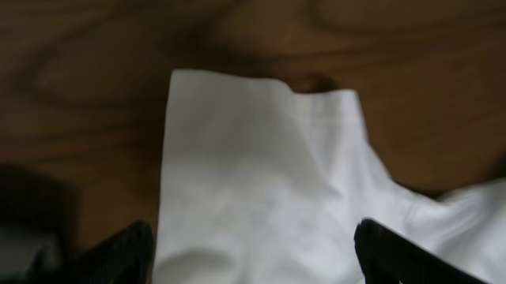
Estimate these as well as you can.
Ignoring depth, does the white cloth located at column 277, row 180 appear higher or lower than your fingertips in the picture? In the picture, the white cloth located at column 277, row 180 appears higher than the fingertips.
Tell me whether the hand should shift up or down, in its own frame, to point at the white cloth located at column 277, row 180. Move the gripper down.
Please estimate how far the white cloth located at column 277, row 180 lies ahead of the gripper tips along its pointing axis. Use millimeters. 73 millimeters ahead.
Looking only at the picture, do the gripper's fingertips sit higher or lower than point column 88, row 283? In the picture, the gripper's fingertips appear higher than point column 88, row 283.
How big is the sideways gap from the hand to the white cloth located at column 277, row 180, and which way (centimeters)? 1.6 centimeters to the right.
